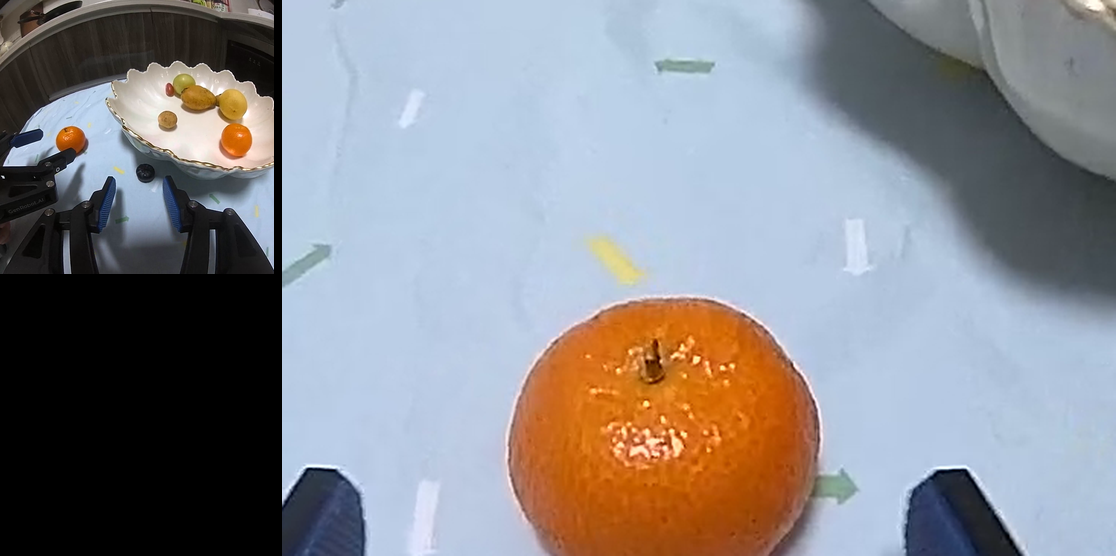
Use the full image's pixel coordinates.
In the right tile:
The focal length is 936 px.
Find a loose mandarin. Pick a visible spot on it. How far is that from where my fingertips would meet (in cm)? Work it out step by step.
Where the fingertips would meet: pixel (630, 483), depth: about 13.1 cm
Loose mandarin: pixel (665, 442), depth: about 12.5 cm
Forward = object depth - fingertip depth = 12.5 - 13.1 = -0.6 cm
Right of the fingertips: about 0.5 cm
Down from the fingertips: about -0.7 cm
Distance = sqrt(forward^2 + right^2 + down^2) = sqrt((-0.6)^2 + 0.5^2 + (-0.7)^2) = 1.0 cm
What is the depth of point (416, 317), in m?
0.188
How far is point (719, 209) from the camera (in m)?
0.197
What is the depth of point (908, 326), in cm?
17.0
